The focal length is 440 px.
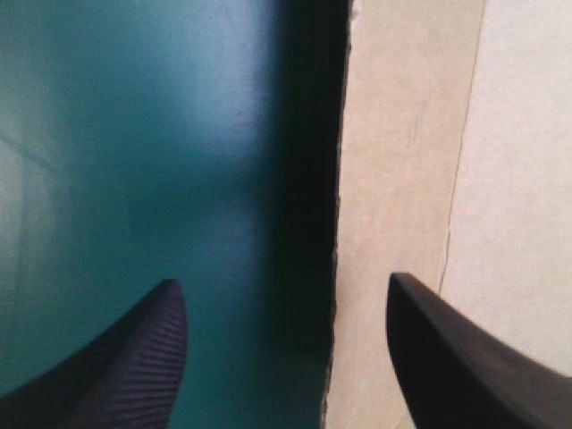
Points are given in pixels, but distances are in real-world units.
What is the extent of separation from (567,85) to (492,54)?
4.5 cm

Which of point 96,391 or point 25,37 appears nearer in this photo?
point 96,391

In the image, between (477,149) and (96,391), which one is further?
(477,149)

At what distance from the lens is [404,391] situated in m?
0.11

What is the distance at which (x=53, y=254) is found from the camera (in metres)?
0.17

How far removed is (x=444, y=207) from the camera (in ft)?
0.69

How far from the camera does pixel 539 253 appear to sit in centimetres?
23.2

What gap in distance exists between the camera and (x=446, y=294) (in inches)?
8.82

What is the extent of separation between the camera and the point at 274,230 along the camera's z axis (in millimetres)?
193

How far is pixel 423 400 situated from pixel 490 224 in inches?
5.78

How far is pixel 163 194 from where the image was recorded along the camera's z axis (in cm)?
17.7

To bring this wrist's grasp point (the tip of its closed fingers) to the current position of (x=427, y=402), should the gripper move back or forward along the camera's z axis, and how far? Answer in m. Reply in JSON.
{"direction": "back", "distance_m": 0.027}

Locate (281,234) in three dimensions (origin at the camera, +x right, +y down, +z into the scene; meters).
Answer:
(0.000, 0.019, 0.194)

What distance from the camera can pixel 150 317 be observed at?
9.3cm

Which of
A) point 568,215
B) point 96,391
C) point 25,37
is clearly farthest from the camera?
point 568,215

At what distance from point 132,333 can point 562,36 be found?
0.22 m

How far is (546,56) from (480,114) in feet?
0.13

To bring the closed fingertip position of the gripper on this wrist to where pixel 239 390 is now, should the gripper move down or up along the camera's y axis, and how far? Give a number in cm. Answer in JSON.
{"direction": "down", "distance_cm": 6.1}

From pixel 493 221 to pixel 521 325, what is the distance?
66 mm

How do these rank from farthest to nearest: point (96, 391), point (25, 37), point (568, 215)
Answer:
point (568, 215) → point (25, 37) → point (96, 391)

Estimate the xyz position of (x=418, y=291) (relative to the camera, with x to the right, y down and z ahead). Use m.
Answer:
(0.032, 0.023, 0.104)

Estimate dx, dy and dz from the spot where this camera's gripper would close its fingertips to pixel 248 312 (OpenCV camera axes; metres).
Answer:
(-0.017, 0.023, 0.080)

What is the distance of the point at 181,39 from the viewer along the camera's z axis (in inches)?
6.50

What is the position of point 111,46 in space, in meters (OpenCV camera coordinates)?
(-0.061, -0.053, 0.160)

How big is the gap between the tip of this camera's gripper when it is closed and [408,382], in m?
0.04

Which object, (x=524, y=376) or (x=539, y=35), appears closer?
(x=524, y=376)

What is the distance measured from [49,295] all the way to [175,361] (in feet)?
0.31
